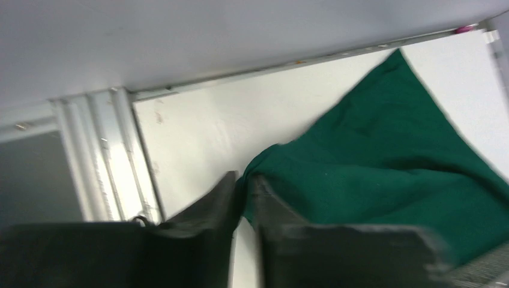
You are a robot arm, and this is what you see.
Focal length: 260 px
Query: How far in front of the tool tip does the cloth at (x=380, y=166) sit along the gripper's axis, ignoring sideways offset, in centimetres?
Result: About 17.4cm.
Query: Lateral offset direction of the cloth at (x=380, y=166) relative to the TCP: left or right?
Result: Right.
